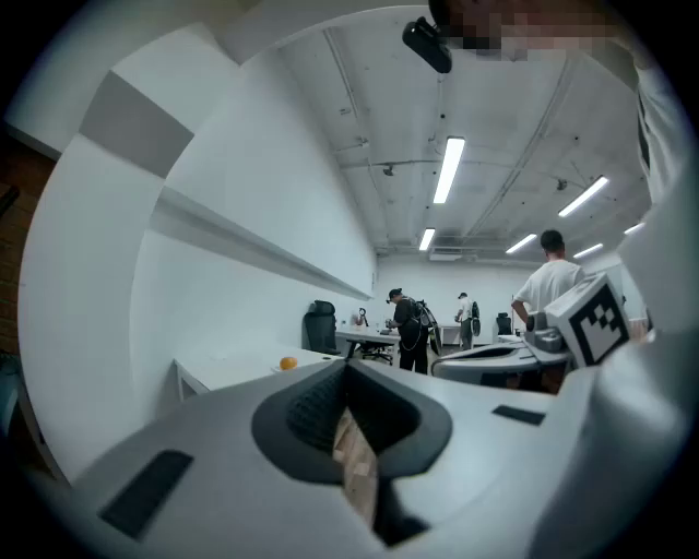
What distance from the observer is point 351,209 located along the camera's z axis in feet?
8.908

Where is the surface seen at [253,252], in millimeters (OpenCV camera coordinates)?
(-657, -183, 1051)

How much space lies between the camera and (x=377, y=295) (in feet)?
17.904

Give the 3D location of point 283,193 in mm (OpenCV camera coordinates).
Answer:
(-472, -621, 1078)

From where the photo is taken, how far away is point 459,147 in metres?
1.348

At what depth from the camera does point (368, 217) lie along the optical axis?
3652 mm

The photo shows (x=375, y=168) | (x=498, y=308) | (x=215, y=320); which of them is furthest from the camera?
(x=498, y=308)

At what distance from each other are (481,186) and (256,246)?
3.733 metres

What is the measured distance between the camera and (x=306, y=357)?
3.267 ft

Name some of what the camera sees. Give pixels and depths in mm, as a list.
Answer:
- food (287, 361): 753 mm

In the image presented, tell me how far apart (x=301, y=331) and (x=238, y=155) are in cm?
155.4

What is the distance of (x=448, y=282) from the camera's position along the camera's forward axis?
16.238 ft

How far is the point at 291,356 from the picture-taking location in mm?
987

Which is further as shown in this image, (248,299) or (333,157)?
(333,157)

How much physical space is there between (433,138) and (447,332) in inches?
195.81

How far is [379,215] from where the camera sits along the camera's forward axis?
354.0 cm

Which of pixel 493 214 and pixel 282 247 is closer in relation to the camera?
pixel 282 247

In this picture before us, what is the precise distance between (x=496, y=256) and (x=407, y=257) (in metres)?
3.055
